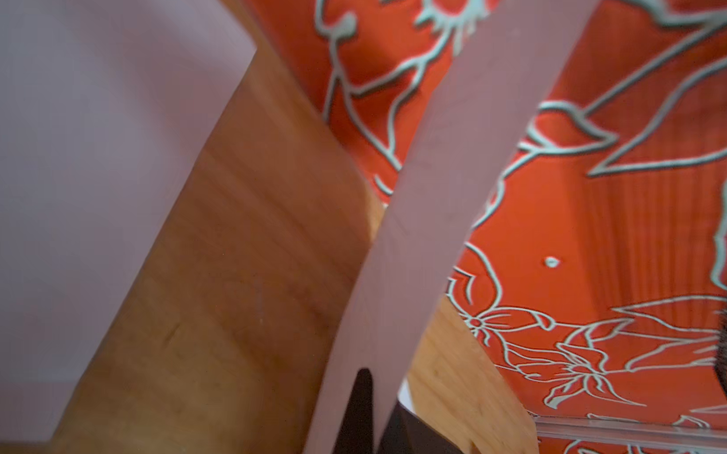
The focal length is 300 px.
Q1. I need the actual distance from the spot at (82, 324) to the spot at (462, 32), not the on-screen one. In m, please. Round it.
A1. 0.26 metres

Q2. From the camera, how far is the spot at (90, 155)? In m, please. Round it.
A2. 0.12 metres

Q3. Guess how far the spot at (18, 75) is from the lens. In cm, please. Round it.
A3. 11 centimetres

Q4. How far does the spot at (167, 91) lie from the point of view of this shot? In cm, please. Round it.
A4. 15 centimetres

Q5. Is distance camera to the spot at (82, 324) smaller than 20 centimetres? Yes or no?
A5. yes

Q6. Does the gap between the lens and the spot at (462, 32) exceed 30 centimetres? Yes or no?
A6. no

